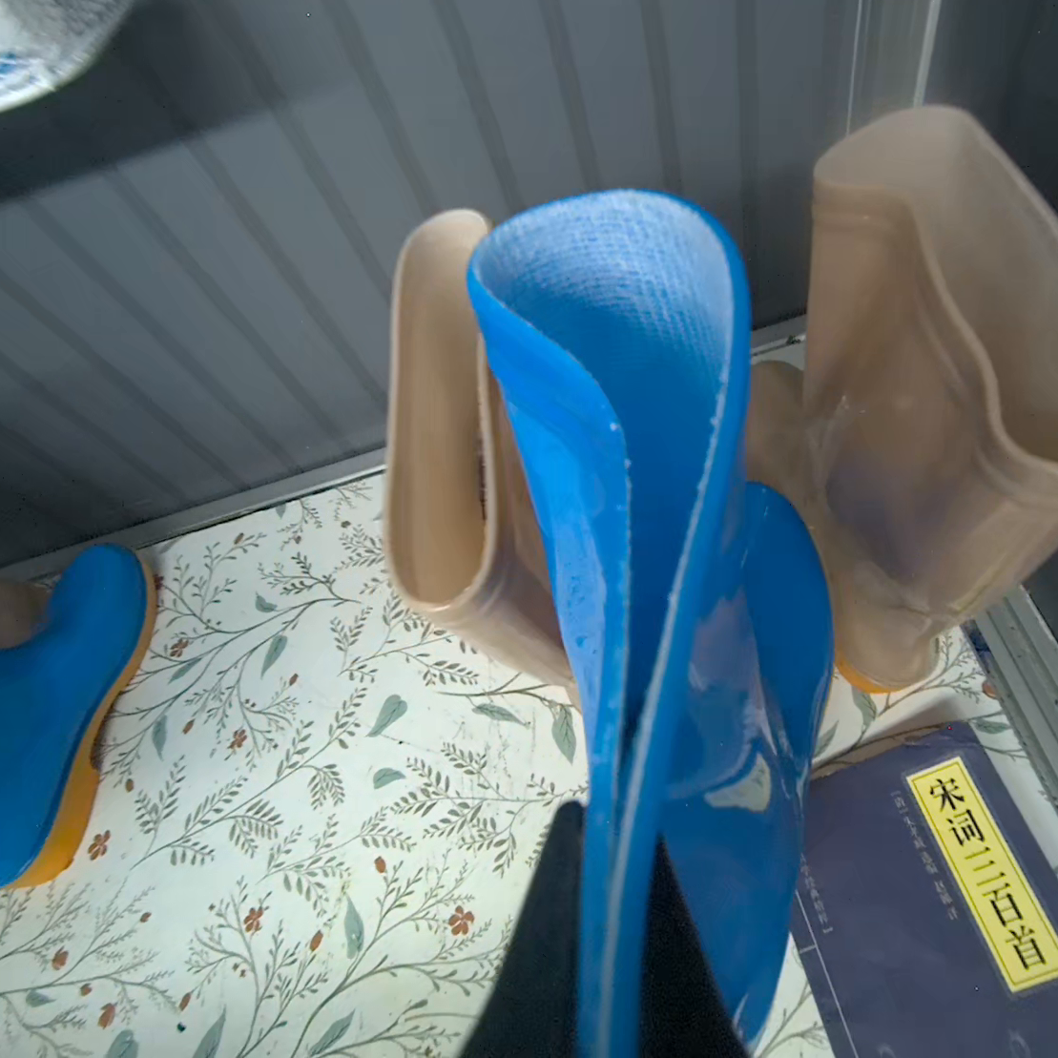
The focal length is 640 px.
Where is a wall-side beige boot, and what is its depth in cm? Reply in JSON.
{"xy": [980, 400], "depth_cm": 17.9}
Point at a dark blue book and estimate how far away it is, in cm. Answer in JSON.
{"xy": [948, 952], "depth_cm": 31.3}
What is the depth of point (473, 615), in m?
0.20
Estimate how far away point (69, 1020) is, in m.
0.39
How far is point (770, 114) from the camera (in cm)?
44.3
